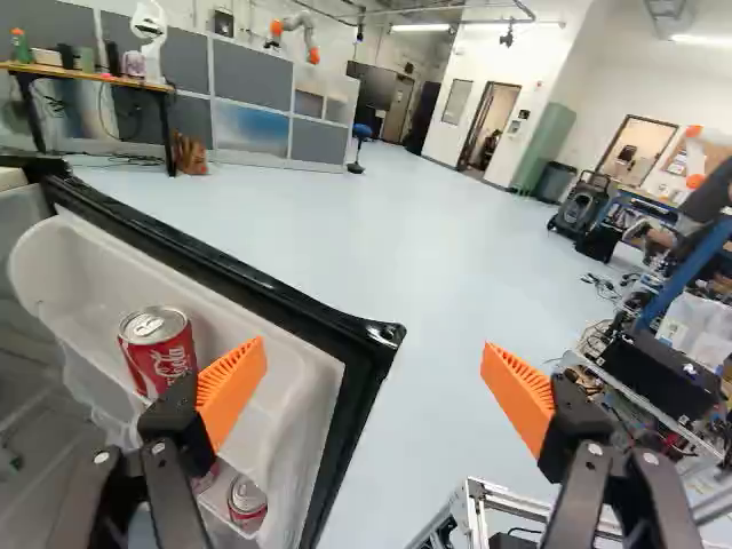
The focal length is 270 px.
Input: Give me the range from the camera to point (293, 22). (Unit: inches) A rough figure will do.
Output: Looks like 117 inches.
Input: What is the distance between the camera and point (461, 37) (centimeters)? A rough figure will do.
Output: Around 656 centimeters.
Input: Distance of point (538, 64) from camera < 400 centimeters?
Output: No.
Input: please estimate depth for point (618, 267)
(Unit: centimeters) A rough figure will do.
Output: Approximately 354 centimeters.
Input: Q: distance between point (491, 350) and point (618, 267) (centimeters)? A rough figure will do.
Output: That's roughly 458 centimeters.
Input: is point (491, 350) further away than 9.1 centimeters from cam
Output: Yes.
